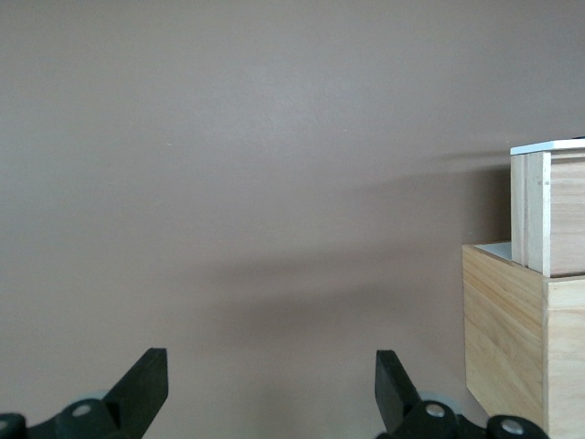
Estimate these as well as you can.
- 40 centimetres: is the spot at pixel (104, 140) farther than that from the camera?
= yes
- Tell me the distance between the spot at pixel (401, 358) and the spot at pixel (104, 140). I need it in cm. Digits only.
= 61.1
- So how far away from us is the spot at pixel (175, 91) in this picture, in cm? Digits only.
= 54.1
